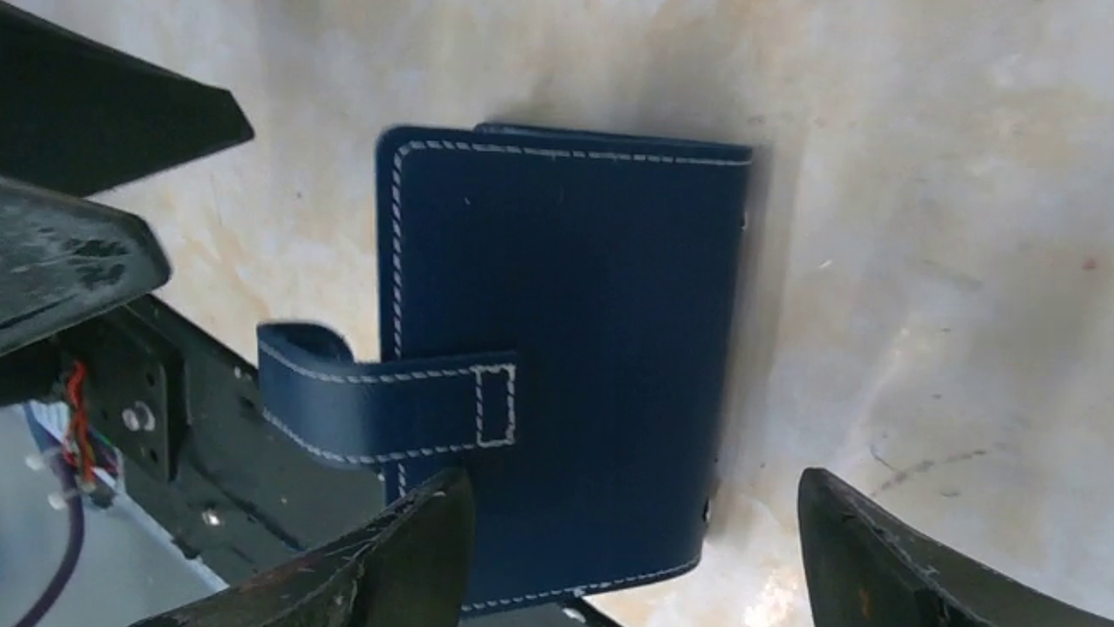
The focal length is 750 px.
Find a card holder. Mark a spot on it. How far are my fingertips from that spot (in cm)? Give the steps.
Where the fingertips would meet: pixel (636, 484), depth ≈ 14.9 cm
Card holder: pixel (562, 231), depth ≈ 14.3 cm
Forward = object depth - fingertip depth = 14.3 - 14.9 = -0.6 cm
Right of the fingertips ≈ -1.4 cm
Down from the fingertips ≈ -4.9 cm
Straight-line distance = √(forward² + right² + down²) = √((-0.6)² + (-1.4)² + (-4.9)²) = 5.1 cm
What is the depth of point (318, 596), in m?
0.082
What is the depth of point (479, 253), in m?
0.137
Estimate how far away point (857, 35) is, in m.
0.146
